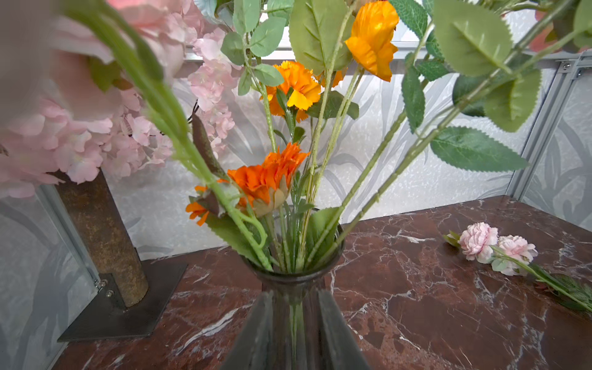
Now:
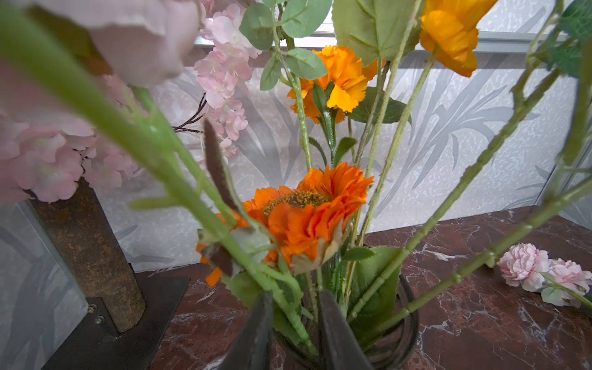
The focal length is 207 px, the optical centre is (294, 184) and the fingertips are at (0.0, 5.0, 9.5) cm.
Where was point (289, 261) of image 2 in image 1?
[252, 205]
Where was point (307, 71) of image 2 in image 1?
[270, 80]
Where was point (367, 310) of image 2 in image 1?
[317, 255]
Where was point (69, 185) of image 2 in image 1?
[92, 170]
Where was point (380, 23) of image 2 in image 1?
[324, 43]
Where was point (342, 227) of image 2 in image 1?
[286, 182]
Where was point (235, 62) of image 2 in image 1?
[220, 74]
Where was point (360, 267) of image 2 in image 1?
[313, 224]
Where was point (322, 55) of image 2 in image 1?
[281, 68]
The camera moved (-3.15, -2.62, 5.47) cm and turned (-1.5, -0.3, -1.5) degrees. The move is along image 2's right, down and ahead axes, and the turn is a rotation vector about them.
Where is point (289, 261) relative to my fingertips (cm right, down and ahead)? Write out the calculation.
In image 1: (252, 205)
Lens distortion: small
Corrected for the turn = (252, 205) rotated by (1.5, 0.3, 1.5) degrees = (253, 198)
Parallax in y = 198 - 261 = -63 px
Pixels from centre = 198 - 184 = 14 px
Depth = (focal length * move down - pixels from centre * move ahead) / parallax = (207 * (-2.62) - 14 * 5.47) / (-63) = (-542.34 - 76.58) / (-63) = -618.92 / (-63) = 9.8 cm
Right of the camera: about -0.3 cm
Down from the camera: about 3.4 cm
From the fingertips = (right, down, depth) - fingertips = (-0.3, 3.4, 9.8) - (0.0, 5.0, 9.5) = (-0.3, -1.6, 0.3) cm
Between the fingers? maybe
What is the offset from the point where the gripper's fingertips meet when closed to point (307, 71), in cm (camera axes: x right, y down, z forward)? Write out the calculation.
In image 1: (270, 80)
Lens distortion: small
Corrected for the turn = (270, 80) rotated by (1.5, 0.3, 1.5) degrees = (274, 73)
Parallax in x = 274 - 307 = -33 px
Pixels from centre = 274 - 294 = -20 px
Depth = (focal length * move right - pixels from centre * move ahead) / parallax = (207 * (-3.15) - (-20) * 5.47) / (-33) = (-652.05 - (-109.4)) / (-33) = -542.65 / (-33) = 16.4 cm
Right of the camera: about 1.0 cm
Down from the camera: about -8.3 cm
From the fingertips = (right, down, depth) - fingertips = (1.0, -8.3, 16.4) - (0.0, 5.0, 9.5) = (1.0, -13.3, 6.9) cm
Between the fingers? no
